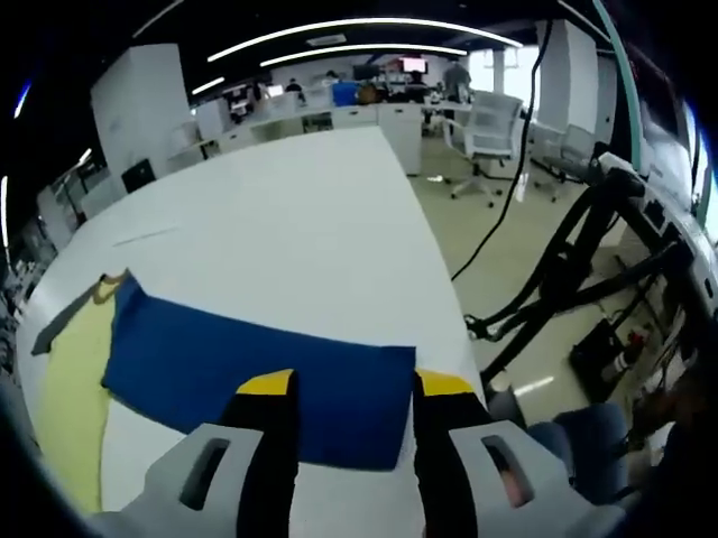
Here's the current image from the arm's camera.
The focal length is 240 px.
- Looking at this photo, what's the depth of pixel (420,140)?
a: 4.01 metres b: 1.90 metres
- b
- Checking: how far is pixel (506,257) from my camera right now?
a: 1.29 metres b: 2.48 metres
- a
- please estimate depth for pixel (467,161)
a: 4.13 metres b: 6.76 metres c: 2.52 metres d: 1.54 metres
- c
- I need to know: is pixel (471,126) nearer the camera than pixel (540,173) is?
a: No b: Yes
- b
- Pixel (201,156) and pixel (296,354): which is further from the camera?
a: pixel (296,354) b: pixel (201,156)
- b
- Using depth, how far is pixel (201,156) from pixel (467,161)?
a: 1.77 metres b: 3.41 metres
- b
